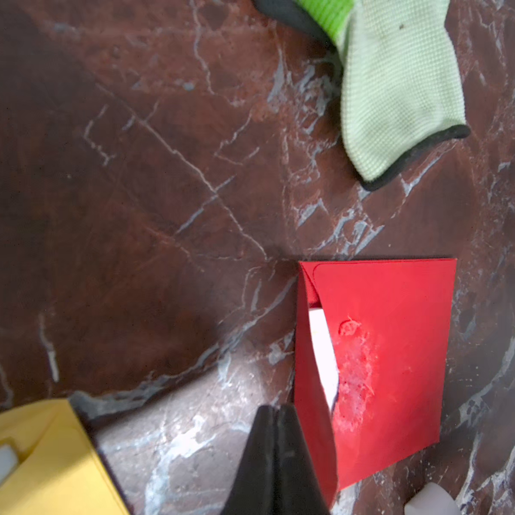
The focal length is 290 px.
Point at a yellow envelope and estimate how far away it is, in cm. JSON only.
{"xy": [59, 481], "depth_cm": 9.0}
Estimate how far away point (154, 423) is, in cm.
10.5
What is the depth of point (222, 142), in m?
0.11
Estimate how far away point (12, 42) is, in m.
0.08
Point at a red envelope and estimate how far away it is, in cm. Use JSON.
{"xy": [385, 303], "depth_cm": 15.0}
